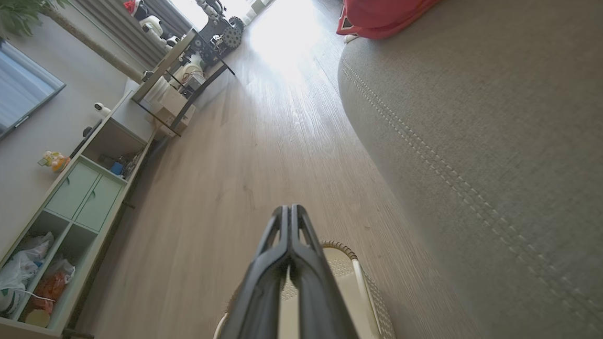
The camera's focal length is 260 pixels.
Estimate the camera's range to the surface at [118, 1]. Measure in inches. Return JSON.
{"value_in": 121}
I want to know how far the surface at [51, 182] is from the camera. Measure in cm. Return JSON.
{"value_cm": 173}
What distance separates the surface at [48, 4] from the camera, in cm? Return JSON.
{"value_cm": 252}
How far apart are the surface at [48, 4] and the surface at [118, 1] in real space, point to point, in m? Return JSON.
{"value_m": 0.75}
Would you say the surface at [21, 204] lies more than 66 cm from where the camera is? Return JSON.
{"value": true}
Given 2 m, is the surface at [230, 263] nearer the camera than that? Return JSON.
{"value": true}
